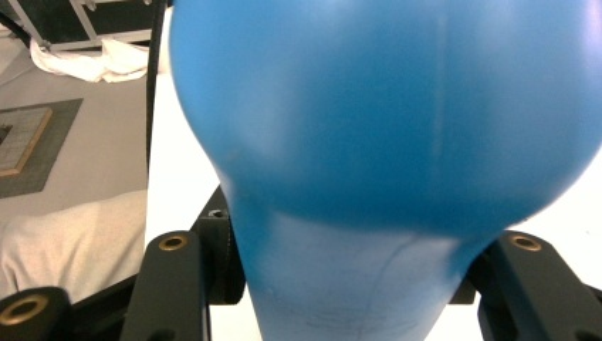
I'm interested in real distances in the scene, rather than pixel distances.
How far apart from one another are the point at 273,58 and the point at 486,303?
7.2 cm

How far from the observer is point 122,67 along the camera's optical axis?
4.910 ft

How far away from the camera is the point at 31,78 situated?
1548 mm

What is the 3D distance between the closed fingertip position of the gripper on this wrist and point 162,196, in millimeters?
163

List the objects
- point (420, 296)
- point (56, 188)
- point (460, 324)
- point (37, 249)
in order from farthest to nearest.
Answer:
1. point (56, 188)
2. point (37, 249)
3. point (460, 324)
4. point (420, 296)

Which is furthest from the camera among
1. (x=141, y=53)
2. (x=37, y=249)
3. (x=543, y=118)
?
(x=141, y=53)

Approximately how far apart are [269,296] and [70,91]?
1818 mm

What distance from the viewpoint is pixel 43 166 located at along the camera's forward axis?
1.121m

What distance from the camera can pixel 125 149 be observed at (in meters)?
1.174

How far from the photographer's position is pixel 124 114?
1.326m

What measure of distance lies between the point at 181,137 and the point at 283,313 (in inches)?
9.28

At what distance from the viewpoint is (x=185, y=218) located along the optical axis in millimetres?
215

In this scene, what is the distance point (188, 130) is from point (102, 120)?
4.169ft

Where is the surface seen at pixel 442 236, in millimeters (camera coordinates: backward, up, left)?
(-48, -10, -22)

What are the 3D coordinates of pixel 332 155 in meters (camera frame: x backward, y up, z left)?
(-0.041, 0.002, -0.004)

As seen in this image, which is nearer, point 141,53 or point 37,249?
point 37,249

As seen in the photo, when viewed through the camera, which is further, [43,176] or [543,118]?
[43,176]

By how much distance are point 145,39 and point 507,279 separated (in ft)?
6.003

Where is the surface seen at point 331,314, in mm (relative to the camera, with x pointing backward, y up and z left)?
(-68, -32, -7)

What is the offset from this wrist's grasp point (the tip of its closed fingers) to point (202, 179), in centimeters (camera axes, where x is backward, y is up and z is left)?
(-12.7, -0.1, 8.5)

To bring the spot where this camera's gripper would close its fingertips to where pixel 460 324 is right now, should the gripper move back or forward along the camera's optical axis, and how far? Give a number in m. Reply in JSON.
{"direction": "forward", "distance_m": 0.048}

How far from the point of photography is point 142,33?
1.529 meters

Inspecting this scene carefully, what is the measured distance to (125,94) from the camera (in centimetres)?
143.5

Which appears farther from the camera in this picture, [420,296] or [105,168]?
[105,168]

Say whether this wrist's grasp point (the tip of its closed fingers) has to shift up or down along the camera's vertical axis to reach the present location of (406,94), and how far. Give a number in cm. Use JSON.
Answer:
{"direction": "up", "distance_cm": 1.6}

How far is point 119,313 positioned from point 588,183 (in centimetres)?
29.5

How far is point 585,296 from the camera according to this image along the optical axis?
2.24 inches
